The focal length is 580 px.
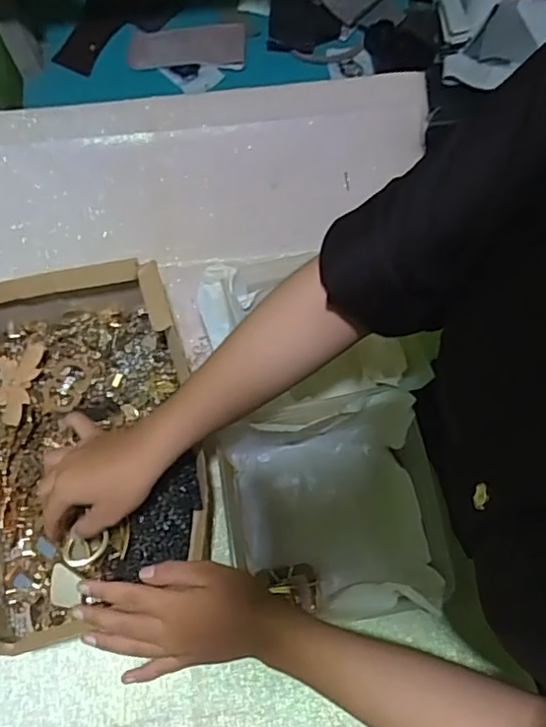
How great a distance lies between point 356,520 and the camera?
1.879ft

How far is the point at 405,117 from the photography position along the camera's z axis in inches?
29.53

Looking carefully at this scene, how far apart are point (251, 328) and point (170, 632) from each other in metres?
0.237

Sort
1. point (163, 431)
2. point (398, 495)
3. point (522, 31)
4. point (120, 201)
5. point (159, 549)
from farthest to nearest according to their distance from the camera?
point (522, 31), point (120, 201), point (398, 495), point (159, 549), point (163, 431)

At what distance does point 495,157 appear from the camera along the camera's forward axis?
30.1cm

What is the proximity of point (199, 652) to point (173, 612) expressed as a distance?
4.3cm

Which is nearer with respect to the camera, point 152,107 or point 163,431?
point 163,431

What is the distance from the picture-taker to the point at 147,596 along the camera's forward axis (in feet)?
1.372

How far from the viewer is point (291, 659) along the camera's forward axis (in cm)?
41.3

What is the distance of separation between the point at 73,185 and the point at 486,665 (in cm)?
69.9

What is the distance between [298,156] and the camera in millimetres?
745

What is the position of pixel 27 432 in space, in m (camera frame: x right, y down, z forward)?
(-0.251, 0.072, 0.589)

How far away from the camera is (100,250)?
2.327 ft

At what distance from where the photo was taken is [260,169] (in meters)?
0.743

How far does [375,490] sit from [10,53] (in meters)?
0.859

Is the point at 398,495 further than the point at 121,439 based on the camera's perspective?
Yes

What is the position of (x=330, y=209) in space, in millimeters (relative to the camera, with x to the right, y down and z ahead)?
(69, -183, 725)

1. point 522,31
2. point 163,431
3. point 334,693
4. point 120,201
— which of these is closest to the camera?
point 334,693

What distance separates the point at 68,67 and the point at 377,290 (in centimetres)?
83.7

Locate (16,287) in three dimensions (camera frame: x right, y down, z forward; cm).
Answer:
(-25.0, -7.3, 57.3)

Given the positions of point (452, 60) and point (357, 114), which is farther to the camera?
point (452, 60)

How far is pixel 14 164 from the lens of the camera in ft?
2.396

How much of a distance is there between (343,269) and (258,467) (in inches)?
10.57
